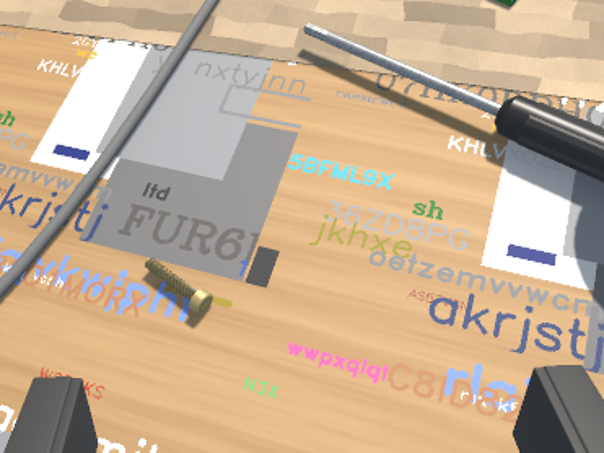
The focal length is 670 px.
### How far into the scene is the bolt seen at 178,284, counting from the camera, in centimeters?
20.8 centimeters

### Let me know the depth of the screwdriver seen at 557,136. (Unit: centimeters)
22.1 centimeters

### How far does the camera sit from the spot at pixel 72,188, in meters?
0.236 meters

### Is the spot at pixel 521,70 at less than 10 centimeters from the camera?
no

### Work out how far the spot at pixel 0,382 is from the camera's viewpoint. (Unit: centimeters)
19.8 centimeters

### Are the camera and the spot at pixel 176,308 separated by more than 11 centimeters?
yes

